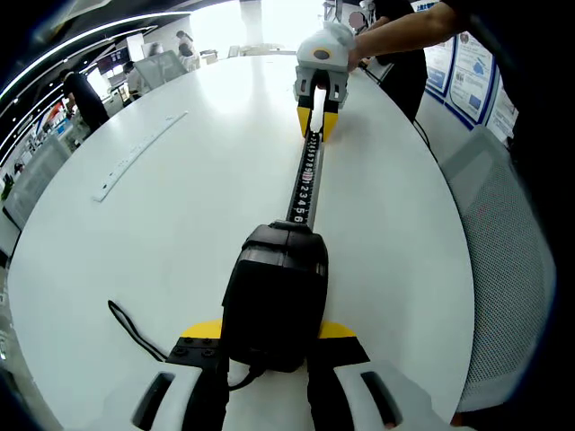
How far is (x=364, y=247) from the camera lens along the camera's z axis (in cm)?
17.5

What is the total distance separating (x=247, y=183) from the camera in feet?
0.73

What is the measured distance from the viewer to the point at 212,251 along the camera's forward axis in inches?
6.90

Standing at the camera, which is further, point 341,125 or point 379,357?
point 341,125

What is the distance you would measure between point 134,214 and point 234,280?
219 mm

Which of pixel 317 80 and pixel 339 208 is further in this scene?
pixel 317 80

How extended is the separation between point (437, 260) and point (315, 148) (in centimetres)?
22.2

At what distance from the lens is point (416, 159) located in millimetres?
261

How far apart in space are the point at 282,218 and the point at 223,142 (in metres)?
0.18

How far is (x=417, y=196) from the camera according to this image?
212mm

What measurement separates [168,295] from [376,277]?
197 millimetres

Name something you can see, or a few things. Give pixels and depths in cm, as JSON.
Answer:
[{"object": "blade", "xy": [307, 175], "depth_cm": 22.4}, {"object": "case", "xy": [277, 296], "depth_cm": 7.6}]

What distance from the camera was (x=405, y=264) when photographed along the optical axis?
0.533 ft

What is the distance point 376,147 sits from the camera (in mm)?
271

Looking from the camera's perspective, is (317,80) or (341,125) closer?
(317,80)

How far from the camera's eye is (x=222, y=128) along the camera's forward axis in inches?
11.98

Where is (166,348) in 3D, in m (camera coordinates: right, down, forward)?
(-0.099, 0.108, 0.123)

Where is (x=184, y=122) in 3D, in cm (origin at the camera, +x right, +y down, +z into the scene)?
(-20.8, -23.3, 34.0)
